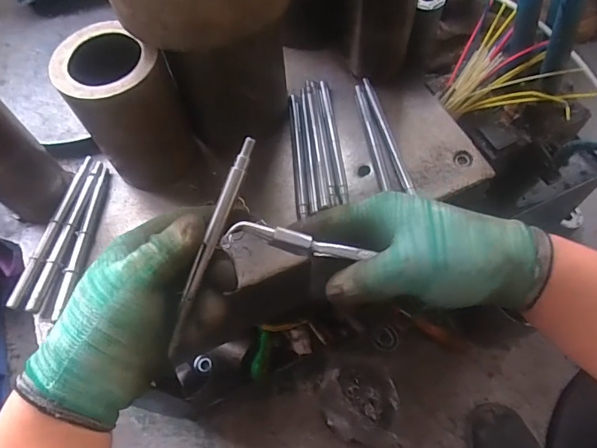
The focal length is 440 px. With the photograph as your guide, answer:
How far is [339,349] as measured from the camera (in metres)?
0.795

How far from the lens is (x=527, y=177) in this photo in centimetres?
59.1

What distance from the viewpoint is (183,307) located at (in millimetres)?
307

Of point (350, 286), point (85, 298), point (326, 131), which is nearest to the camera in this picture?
point (85, 298)

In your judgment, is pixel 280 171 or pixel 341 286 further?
pixel 280 171

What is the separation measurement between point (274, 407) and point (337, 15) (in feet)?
2.030

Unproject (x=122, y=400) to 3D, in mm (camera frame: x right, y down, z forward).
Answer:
(-108, 108, 271)

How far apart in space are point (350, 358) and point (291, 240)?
1.798 feet

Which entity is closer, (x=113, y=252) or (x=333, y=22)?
(x=113, y=252)

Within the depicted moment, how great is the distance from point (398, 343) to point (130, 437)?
0.485 meters

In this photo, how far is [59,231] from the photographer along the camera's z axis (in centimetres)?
42.4

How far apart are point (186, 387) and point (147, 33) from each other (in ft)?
2.038

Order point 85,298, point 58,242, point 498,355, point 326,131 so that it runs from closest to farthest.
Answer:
point 85,298 → point 58,242 → point 326,131 → point 498,355

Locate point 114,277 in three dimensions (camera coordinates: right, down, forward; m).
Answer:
(-0.109, 0.032, 0.261)

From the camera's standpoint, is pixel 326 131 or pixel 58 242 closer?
pixel 58 242

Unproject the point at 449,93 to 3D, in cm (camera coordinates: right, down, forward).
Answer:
(19.5, -16.9, 57.1)

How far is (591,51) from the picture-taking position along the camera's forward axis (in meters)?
1.153

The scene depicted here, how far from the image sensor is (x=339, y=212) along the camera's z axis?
306 mm

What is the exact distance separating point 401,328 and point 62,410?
0.634 metres

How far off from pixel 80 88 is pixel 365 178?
0.268 meters

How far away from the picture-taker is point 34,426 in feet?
0.801

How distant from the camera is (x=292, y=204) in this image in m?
0.441

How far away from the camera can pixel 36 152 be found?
40.9cm
